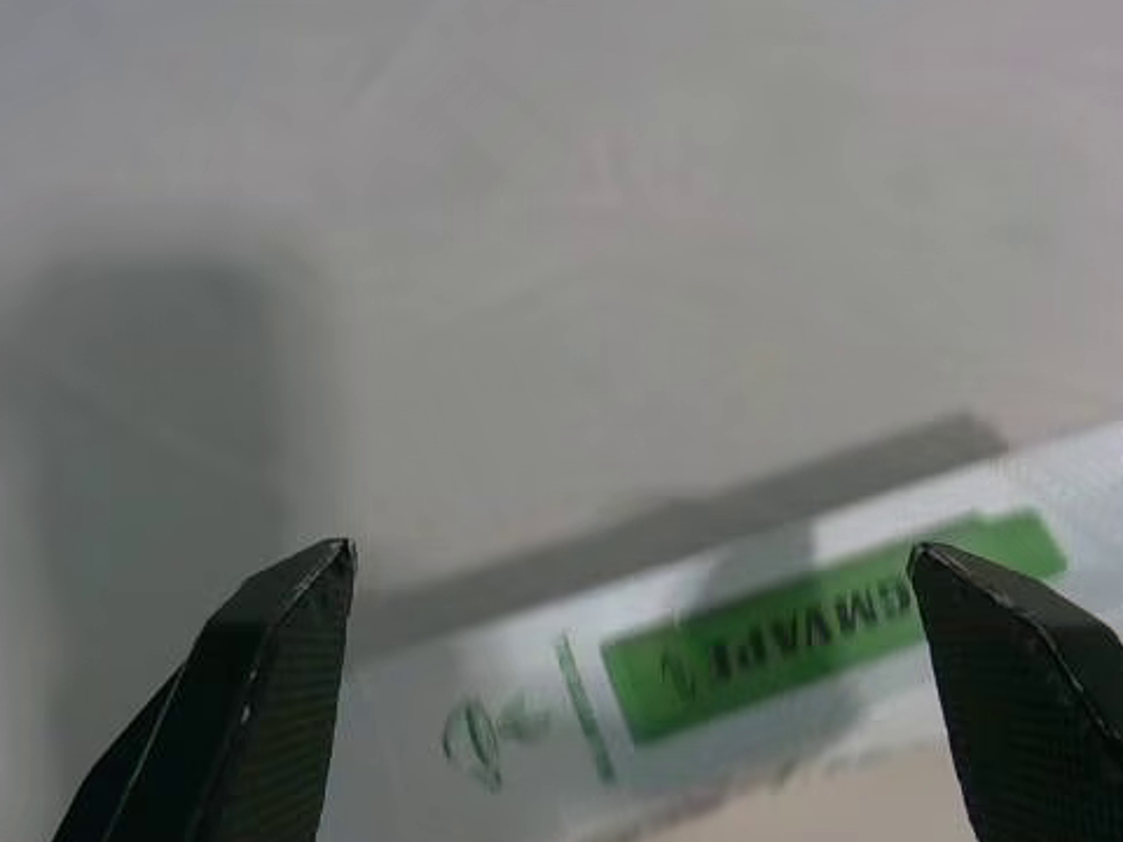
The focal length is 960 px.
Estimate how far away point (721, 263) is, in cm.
19.1
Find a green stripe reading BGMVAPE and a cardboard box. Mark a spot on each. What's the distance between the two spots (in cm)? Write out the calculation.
Green stripe reading BGMVAPE: pixel (681, 674), depth ≈ 13.1 cm
Cardboard box: pixel (525, 744), depth ≈ 12.7 cm
Offset across the image ≈ 2.3 cm
Depth offset = 13.1 − 12.7 = 0.4 cm
Distance = √(offset across the image² + depth offset²) = √(2.3² + 0.4²) = 2.3 cm
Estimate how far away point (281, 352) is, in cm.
17.8
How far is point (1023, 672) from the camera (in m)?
0.084
